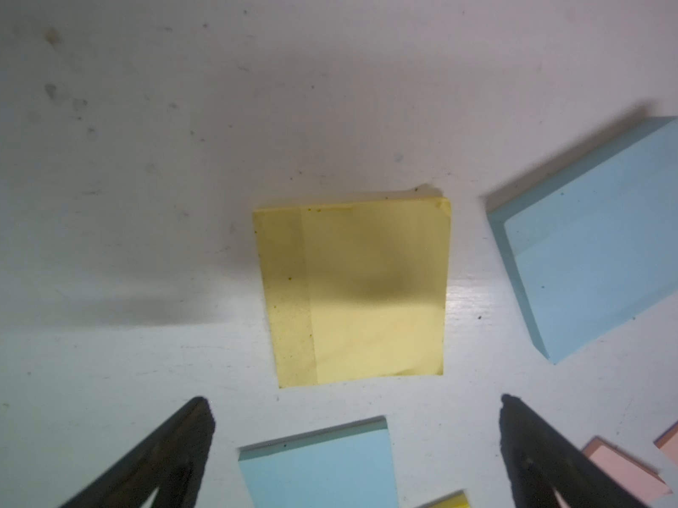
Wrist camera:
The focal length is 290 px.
Give me the width of the yellow note, please. 0.077 m
Find the depth of the yellow note. 0.124 m
